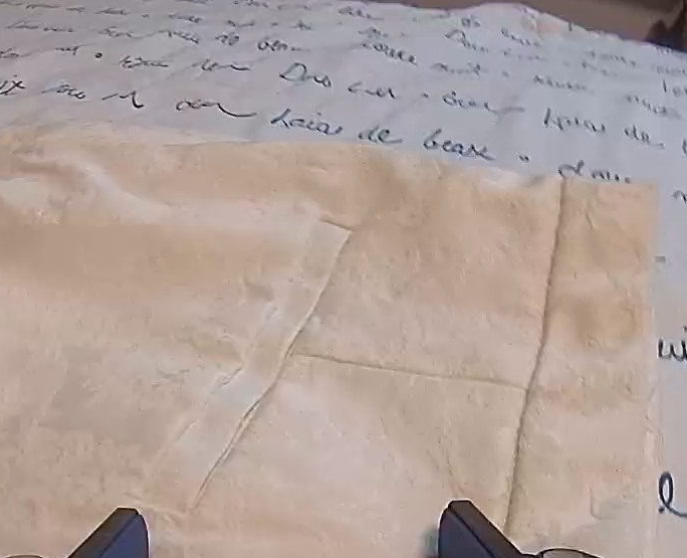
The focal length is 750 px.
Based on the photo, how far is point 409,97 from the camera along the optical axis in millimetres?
439

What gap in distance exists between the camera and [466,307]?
0.21m

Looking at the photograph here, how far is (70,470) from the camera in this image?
0.537ft

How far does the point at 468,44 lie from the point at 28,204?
39.5cm

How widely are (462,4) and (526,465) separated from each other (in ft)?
4.49

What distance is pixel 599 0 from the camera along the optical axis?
50.03 inches

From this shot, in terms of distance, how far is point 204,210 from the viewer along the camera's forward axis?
23.6cm

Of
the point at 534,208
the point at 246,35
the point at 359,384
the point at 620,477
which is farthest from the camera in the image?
the point at 246,35

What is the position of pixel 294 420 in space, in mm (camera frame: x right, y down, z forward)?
(-11, 33, 175)

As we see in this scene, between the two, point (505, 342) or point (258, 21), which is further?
point (258, 21)

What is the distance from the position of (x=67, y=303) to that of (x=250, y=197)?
0.07 metres

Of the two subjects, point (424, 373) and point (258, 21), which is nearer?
point (424, 373)

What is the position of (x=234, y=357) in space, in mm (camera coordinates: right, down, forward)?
(-29, 20, 195)

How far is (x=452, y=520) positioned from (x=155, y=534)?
0.06 meters

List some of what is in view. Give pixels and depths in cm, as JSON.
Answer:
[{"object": "cream towel", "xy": [204, 332], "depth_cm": 20.4}]

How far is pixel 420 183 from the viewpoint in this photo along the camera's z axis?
0.24m

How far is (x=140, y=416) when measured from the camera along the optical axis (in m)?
0.18

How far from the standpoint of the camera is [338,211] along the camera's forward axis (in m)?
0.24
